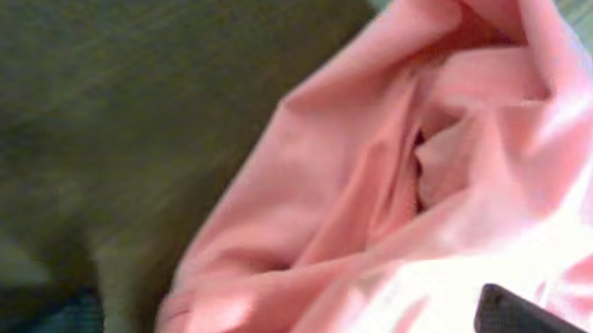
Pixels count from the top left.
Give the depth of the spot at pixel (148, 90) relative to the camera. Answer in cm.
10.2
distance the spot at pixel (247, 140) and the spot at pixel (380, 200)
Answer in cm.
4.7
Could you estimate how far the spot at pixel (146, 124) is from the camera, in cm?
10.3
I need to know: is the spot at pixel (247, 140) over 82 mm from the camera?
Yep
